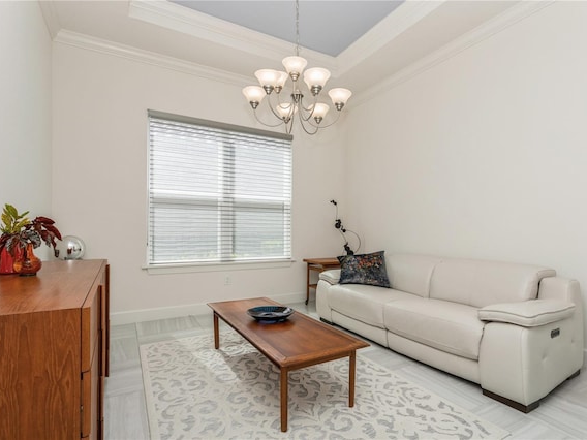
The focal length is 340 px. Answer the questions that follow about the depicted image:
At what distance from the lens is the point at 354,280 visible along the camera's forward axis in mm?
3668

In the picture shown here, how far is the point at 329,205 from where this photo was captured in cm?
511

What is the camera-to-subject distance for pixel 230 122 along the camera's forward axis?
4.38 meters

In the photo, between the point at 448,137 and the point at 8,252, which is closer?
the point at 8,252

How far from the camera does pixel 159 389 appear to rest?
233cm

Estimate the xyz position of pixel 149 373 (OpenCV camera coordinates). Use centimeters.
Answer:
(-105, 113, 257)

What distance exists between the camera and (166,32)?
136 inches

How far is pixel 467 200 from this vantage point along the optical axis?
3428mm

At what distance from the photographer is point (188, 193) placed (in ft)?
13.6

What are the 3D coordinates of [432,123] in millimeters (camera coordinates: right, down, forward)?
(1568, -1088, 3815)

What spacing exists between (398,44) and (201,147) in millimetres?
2511

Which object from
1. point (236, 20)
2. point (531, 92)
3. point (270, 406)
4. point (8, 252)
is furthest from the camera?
point (236, 20)

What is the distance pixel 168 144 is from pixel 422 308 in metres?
3.24

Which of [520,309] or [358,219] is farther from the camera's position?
[358,219]

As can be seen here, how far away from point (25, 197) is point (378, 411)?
2.79m

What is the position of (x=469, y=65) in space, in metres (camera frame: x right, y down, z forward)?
(1.78, -1.56, 3.40)

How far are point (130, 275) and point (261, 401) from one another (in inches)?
93.1

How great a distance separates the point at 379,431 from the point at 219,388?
108 cm

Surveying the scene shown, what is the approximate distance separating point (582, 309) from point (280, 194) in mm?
3415

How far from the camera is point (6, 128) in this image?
2.12 metres

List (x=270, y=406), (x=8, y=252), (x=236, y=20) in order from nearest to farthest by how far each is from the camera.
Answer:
(x=8, y=252) → (x=270, y=406) → (x=236, y=20)

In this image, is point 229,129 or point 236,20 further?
point 229,129

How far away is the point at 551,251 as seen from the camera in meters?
2.75
